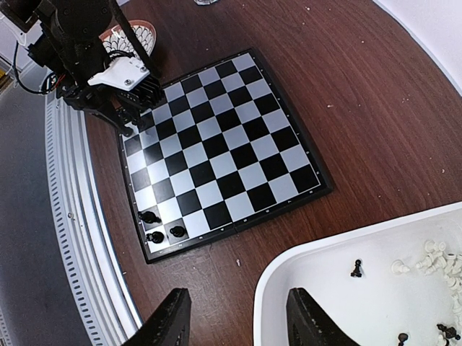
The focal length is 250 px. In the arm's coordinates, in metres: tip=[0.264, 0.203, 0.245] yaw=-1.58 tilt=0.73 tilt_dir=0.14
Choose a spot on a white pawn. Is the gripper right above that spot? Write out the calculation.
White pawn: pixel (398, 268)
Spot straight below the gripper: (262, 264)
Offset right in the image: about 0.197 m
Offset up in the image: about -0.027 m
Image right, in the arm's axes = (cos(yaw), sin(yaw)) = (cos(-1.58), sin(-1.58)) = (-0.009, -1.000)
Image up, in the arm's axes = (-sin(yaw), cos(yaw)) = (1.000, -0.009)
Move = offset right * image right + offset up * image up = 0.197 * (-0.009, -1.000) + (-0.027) * (1.000, -0.009) = (-0.029, -0.197) m
Target = tip + move = (0.264, 0.203) + (-0.029, -0.197) = (0.235, 0.006) m
Distance to move = sqrt((-0.029)^2 + (-0.197)^2) = 0.199 m
Lined up (within 0.02 m)? 0.199 >= 0.02, so no
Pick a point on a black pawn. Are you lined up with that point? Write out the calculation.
Black pawn: pixel (178, 231)
Spot straight below the gripper: (262, 264)
Offset right in the image: about -0.110 m
Offset up in the image: about 0.046 m
Image right, in the arm's axes = (cos(yaw), sin(yaw)) = (cos(-1.58), sin(-1.58)) = (-0.009, -1.000)
Image up, in the arm's axes = (-sin(yaw), cos(yaw)) = (1.000, -0.009)
Move = offset right * image right + offset up * image up = -0.110 * (-0.009, -1.000) + 0.046 * (1.000, -0.009) = (0.047, 0.110) m
Target = tip + move = (0.264, 0.203) + (0.047, 0.110) = (0.311, 0.313) m
Distance to move = sqrt(0.047^2 + 0.110^2) = 0.120 m
Lined up (within 0.02 m)? 0.120 >= 0.02, so no
